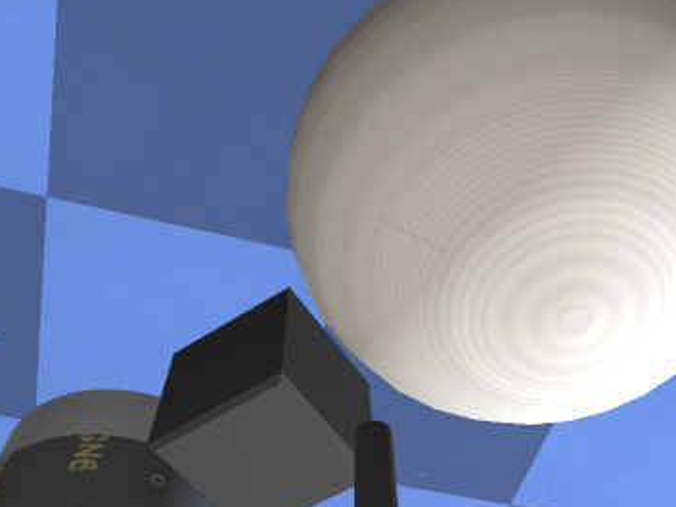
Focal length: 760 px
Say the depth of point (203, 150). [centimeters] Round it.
roughly 14 centimeters
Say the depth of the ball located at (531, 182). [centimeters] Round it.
roughly 8 centimeters
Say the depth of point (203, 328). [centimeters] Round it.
roughly 16 centimeters
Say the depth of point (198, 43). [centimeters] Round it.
roughly 13 centimeters
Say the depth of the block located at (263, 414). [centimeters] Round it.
roughly 13 centimeters
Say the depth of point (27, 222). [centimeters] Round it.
roughly 15 centimeters
